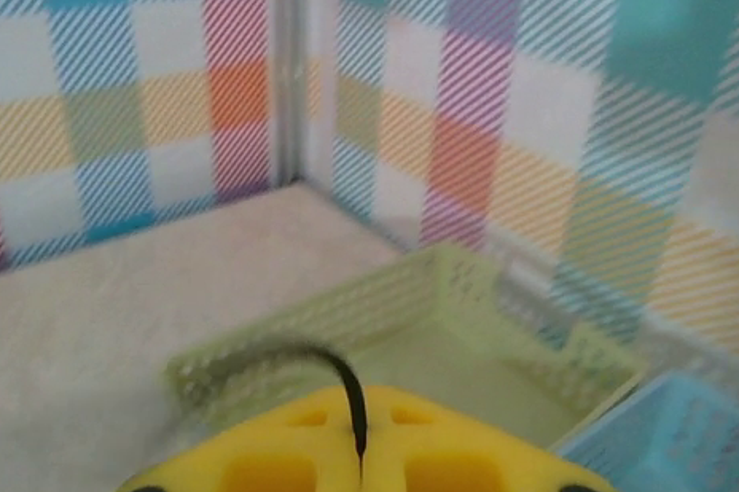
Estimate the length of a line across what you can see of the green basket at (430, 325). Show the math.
Physical span: about 29.1 cm
Edges: (233, 331), (628, 352)
Apparent span = sqrt((628 - 233)^2 + (352 - 331)^2) = 396 px
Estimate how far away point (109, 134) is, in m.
0.731
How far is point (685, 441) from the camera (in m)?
0.440
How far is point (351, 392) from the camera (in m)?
0.086
